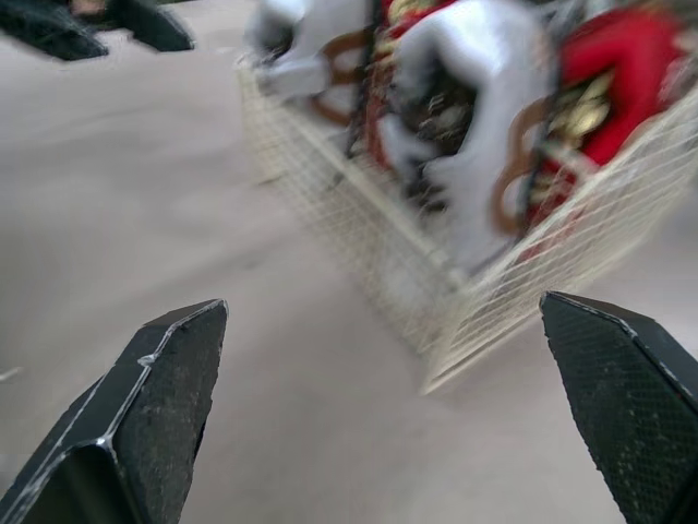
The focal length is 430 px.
> I'd like to know how much farther the surface at (575, 150) is than the surface at (653, 371) from where the camera is. (in cm)
About 12.9 centimeters
> So which is further, the surface at (692, 362) or the surface at (236, 277)?
The surface at (236, 277)
> Estimate the depth separation of the surface at (267, 201) relative to the surface at (660, 459). (in cm)
About 30.0 centimeters
> Compute the depth of the surface at (645, 405) in camera coordinates. (in cm)
About 6.7 centimeters
